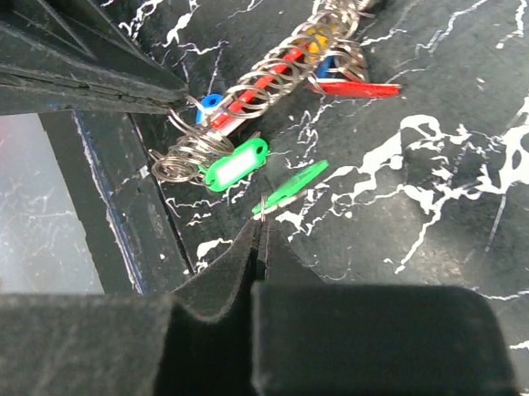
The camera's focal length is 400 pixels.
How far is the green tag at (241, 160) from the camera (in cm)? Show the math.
Real span ≈ 4.9 cm
Edge pixels: (206, 184), (267, 144)
Apparent span = √((267 − 206)² + (184 − 144)²) = 73 px
Depth = focal length × real span / apparent span = 400 × 4.9 / 73 = 26.8 cm
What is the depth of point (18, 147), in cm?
45.4
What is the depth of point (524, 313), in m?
0.197
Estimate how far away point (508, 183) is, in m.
0.196
